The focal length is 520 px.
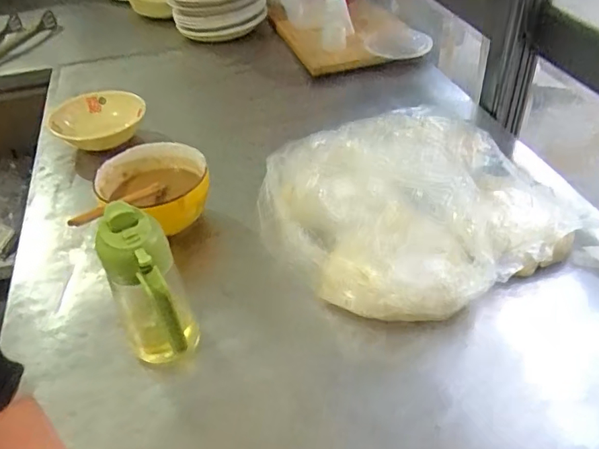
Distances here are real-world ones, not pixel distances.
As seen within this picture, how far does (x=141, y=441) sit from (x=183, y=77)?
2.684 ft

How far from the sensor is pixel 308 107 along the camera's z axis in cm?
105.1

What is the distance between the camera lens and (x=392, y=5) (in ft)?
4.207

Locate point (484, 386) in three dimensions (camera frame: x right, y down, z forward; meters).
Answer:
(0.195, 0.171, 0.536)

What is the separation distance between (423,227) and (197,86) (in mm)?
641

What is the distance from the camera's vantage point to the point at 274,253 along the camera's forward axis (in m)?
0.691

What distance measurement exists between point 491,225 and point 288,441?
346 mm

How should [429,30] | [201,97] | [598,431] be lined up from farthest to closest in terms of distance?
[429,30]
[201,97]
[598,431]

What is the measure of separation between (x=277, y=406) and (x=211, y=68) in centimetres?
79.4

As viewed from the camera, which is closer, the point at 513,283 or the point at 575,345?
the point at 575,345

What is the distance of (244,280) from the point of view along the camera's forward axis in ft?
2.207

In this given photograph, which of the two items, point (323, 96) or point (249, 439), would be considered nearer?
point (249, 439)

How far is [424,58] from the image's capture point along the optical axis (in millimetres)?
1092

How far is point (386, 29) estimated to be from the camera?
1186mm

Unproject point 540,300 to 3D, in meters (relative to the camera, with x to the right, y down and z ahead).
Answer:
(0.297, 0.093, 0.623)

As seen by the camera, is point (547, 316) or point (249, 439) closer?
point (249, 439)

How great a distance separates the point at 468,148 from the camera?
787mm

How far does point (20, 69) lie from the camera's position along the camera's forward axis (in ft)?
3.928

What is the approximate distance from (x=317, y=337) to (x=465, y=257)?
0.643ft

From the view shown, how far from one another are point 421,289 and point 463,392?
0.114 metres

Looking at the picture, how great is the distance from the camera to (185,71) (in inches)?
45.37

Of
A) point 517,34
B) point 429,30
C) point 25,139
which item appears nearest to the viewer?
point 517,34

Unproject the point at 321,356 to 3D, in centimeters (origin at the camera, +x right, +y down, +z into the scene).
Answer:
(2.4, 14.6, 57.3)
